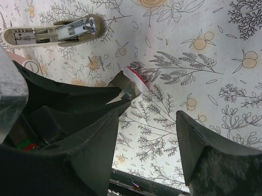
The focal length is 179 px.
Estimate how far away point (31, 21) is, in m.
0.27
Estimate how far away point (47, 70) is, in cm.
27.7
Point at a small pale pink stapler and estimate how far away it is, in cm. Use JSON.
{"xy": [50, 33], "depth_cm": 21.9}
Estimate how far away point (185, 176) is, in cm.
11.1
